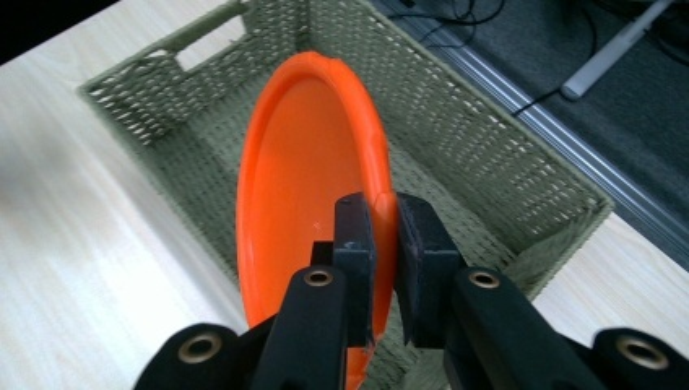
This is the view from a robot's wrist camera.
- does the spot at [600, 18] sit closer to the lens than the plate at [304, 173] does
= No.
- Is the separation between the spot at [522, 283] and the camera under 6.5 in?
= No.
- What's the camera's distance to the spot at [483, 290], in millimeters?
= 65
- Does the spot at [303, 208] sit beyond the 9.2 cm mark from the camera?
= Yes.
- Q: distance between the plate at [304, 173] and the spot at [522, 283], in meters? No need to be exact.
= 0.21
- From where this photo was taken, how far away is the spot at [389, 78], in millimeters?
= 394
